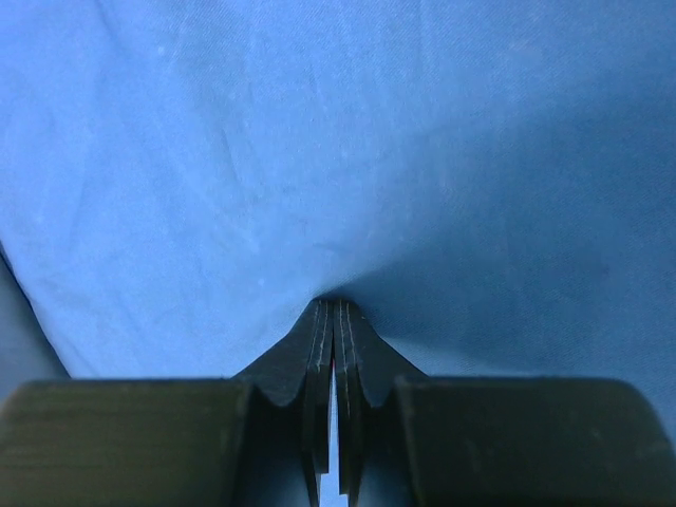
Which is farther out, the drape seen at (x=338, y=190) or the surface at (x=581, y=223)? The drape seen at (x=338, y=190).
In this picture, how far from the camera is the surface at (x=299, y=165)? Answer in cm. 13.4 cm.
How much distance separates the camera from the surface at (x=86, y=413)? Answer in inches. 1.2 in.
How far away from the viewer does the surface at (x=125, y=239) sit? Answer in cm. 17.8 cm.
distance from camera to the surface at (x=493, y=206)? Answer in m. 0.115 m.
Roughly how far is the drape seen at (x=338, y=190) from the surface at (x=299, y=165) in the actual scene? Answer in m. 0.015 m.
